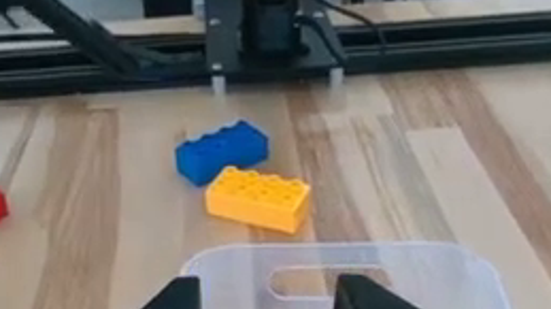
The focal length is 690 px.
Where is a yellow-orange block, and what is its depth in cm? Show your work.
Position in the image: (262, 199)
Opposite edges: (207, 188), (307, 209)
Size in the image = sqrt((307 - 207)^2 + (209 - 188)^2) = 102 px
Real size ≈ 6.9 cm
Depth = focal length * real size / size in the image = 690 * 6.9 / 102 = 46.7 cm
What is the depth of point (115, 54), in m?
0.635
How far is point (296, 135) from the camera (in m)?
0.561
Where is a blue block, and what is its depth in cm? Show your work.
Position in the image: (232, 145)
Opposite edges: (177, 170), (267, 136)
Size in the image = sqrt((267 - 177)^2 + (170 - 136)^2) = 96 px
Real size ≈ 7.3 cm
Depth = focal length * real size / size in the image = 690 * 7.3 / 96 = 52.5 cm
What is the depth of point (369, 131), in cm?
55.6
